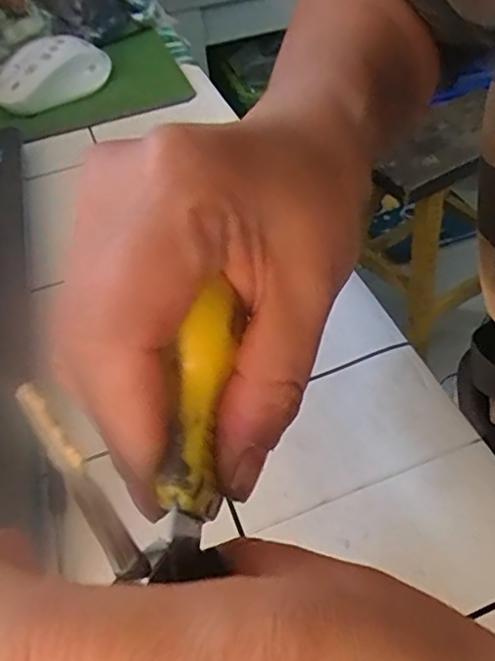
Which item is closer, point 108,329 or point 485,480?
point 108,329

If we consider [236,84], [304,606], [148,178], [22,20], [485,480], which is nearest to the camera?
[304,606]

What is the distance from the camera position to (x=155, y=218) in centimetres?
11.3

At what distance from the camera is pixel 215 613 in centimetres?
8.9

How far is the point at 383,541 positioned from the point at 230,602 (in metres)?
0.138

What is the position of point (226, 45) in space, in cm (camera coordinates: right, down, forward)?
(-4.1, -57.4, 118.2)

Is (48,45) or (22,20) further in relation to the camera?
(22,20)

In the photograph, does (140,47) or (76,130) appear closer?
(76,130)

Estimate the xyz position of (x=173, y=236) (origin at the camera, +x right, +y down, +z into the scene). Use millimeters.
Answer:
(-14, -18, 113)

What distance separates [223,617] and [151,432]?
0.128 ft

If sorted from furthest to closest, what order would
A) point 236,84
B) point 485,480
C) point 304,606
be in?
point 236,84 > point 485,480 > point 304,606

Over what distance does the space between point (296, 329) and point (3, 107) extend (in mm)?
423

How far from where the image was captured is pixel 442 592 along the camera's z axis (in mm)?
198

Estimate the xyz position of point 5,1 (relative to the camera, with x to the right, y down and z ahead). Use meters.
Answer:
(-0.207, -0.281, 0.505)

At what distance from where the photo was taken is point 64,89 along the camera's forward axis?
1.514 ft

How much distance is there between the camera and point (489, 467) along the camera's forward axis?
0.226 meters

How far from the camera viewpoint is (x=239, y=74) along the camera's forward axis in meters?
1.255

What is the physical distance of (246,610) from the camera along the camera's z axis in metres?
0.089

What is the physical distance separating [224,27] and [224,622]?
4.014 feet

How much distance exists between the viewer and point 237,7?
110.2 cm

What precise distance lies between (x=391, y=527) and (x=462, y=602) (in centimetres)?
3.4

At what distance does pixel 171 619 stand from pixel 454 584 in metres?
0.146

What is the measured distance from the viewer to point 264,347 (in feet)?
0.428
